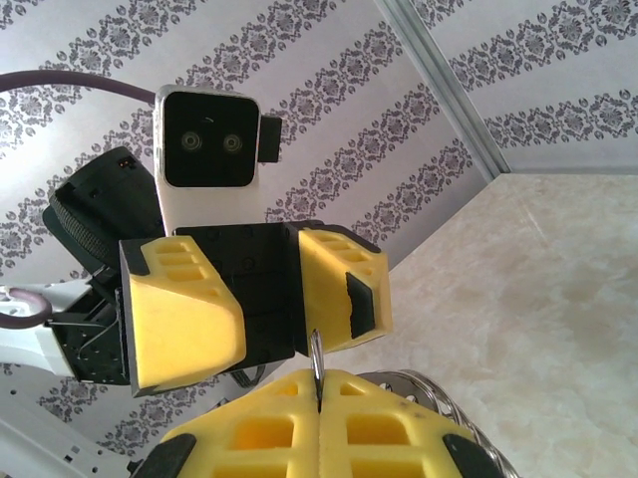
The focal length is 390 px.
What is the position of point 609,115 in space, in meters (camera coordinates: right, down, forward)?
(0.398, -0.176, 0.532)

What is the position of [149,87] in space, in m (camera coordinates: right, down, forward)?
(-0.287, -0.264, 0.656)

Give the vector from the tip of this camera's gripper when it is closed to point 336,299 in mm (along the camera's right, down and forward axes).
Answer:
(6, -14, 57)

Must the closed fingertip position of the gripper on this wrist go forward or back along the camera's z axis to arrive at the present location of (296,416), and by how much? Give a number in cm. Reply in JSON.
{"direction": "back", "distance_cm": 2.4}

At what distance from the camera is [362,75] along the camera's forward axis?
73.5cm

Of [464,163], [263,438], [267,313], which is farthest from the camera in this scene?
[464,163]

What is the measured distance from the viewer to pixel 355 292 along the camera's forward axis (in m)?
0.14

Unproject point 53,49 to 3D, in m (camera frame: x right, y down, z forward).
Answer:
(-0.421, -0.307, 0.614)

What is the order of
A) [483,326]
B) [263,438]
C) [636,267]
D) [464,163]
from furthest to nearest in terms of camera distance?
1. [464,163]
2. [483,326]
3. [636,267]
4. [263,438]

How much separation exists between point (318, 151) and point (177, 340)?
0.67 meters

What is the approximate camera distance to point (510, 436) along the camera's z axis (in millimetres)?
350

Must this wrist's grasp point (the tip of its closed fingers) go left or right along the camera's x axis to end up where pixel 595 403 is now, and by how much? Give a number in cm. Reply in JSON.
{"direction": "right", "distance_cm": 23.2}

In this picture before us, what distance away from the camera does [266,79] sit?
0.70m

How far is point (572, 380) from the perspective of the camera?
13.92 inches

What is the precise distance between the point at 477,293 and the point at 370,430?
0.51 m

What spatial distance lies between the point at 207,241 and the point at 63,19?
659 millimetres

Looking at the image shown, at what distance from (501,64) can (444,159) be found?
21.5 cm

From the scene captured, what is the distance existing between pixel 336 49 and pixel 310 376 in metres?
0.74

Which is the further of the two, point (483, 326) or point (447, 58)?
point (447, 58)

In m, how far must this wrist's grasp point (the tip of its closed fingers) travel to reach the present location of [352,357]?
0.54

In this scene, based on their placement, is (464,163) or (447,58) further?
(464,163)

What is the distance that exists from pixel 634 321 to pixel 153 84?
2.396ft

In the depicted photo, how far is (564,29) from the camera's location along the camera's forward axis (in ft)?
1.65

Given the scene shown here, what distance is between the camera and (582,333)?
0.38 meters

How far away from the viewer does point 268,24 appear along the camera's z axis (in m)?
0.68

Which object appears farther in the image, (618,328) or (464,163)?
(464,163)

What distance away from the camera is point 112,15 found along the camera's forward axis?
625mm
